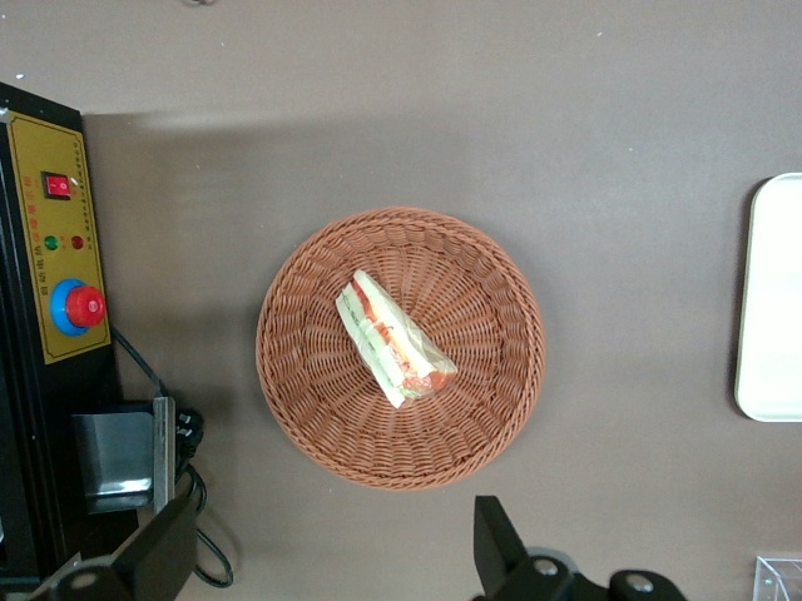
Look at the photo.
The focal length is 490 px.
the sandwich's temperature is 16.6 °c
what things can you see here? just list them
sandwich, wicker basket, control box, black cables, white tray, dark robot parts, clear plastic item
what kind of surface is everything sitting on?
it's a plain, smooth greyish-beige surface.
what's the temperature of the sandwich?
16.6 °c
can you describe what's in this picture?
a wrapped sandwich sits in a round wicker basket on a plain greyish surface, with a black and yellow control box on the left, a white tray on the right and dark robot parts along the bottom edge.
What is the Euclidean distance between the basket near (501, 413) and the sandwich near (392, 339)? I need it in centimeters.
approximately 15.6 centimeters
